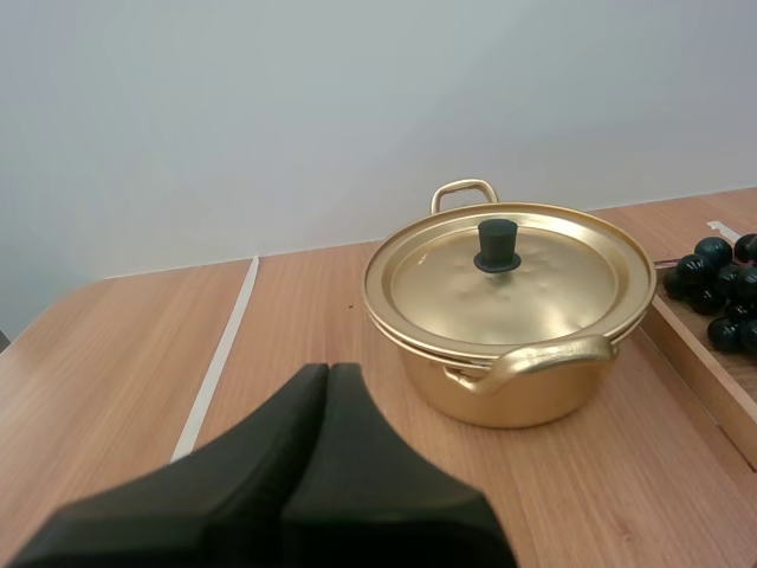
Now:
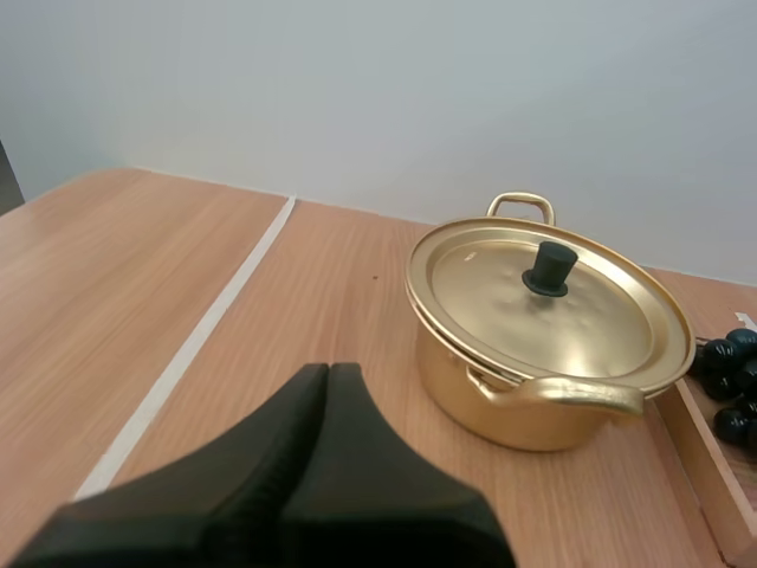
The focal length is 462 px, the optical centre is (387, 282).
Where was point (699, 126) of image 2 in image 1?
[605, 62]
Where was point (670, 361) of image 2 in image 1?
[634, 295]
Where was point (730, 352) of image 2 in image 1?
[701, 264]
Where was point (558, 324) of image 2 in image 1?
[519, 296]
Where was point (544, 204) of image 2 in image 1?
[481, 184]
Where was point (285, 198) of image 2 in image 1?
[249, 259]
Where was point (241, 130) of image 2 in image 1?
[187, 211]
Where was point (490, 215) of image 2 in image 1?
[432, 214]
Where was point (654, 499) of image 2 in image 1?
[671, 432]
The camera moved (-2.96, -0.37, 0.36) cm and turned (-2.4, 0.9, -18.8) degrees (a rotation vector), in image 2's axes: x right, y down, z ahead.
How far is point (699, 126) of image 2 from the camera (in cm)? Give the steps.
In image 1: (605, 62)
Lens distortion: small
With the camera's turn undone = (605, 62) rotated by (2.4, -0.9, 18.8) degrees = (663, 122)
Disparity in x = 663 - 699 = -36 px
Pixels from centre = 663 - 387 = 276 px
Depth = (focal length * move right - pixels from centre * move ahead) / disparity = (462 * (-2.96) - 276 * 0.36) / (-36) = (-1367.52 - 99.36) / (-36) = -1466.88 / (-36) = 40.7 cm
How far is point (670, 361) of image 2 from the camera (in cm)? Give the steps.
In image 1: (634, 295)
Lens distortion: small
With the camera's turn undone = (634, 295) rotated by (2.4, -0.9, 18.8) degrees = (610, 353)
Disparity in x = 610 - 670 = -60 px
Pixels from centre = 610 - 387 = 223 px
Depth = (focal length * move right - pixels from centre * move ahead) / disparity = (462 * (-2.96) - 223 * 0.36) / (-60) = (-1367.52 - 80.28) / (-60) = -1447.8 / (-60) = 24.1 cm
